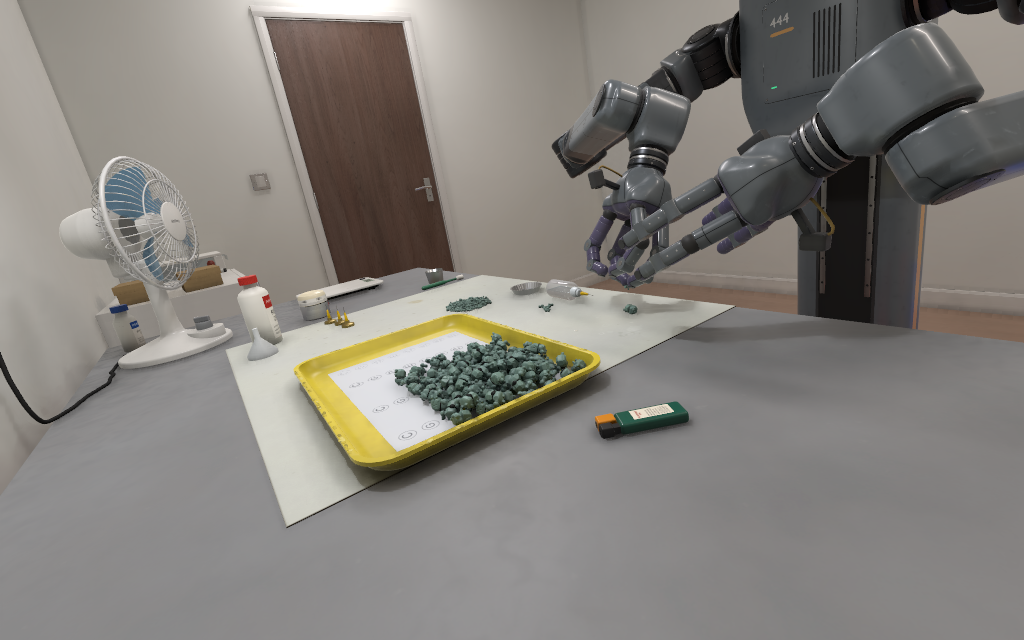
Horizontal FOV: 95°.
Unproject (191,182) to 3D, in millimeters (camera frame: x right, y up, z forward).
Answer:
(-1637, 702, 2401)

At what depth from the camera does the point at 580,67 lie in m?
3.68

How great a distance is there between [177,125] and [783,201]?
281.3cm

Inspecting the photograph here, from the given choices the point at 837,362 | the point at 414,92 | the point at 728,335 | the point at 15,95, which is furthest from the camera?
the point at 414,92

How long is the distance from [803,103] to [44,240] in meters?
1.74

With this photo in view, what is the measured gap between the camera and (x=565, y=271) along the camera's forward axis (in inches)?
153.17

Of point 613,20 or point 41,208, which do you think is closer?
point 41,208

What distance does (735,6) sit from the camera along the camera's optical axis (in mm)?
2722

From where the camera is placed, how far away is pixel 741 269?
317.1 centimetres

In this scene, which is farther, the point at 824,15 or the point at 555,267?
the point at 555,267

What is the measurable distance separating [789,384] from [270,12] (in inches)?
120.15

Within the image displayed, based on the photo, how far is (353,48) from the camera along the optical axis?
2743 mm

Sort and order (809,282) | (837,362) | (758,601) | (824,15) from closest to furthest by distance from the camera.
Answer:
(758,601) → (837,362) → (824,15) → (809,282)

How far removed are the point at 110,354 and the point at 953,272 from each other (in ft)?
10.90

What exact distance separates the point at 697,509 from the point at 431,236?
9.928 feet

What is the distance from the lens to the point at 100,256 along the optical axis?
0.93m

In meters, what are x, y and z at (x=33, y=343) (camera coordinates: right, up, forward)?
(-0.877, -0.043, 0.862)

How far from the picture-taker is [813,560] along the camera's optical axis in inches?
10.27

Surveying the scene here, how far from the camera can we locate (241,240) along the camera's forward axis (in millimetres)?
2560

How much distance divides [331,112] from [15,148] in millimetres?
1729

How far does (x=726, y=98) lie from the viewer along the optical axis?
2918 millimetres

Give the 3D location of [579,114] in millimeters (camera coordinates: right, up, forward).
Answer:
(537, 1636, 3743)

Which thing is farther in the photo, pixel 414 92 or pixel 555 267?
pixel 555 267
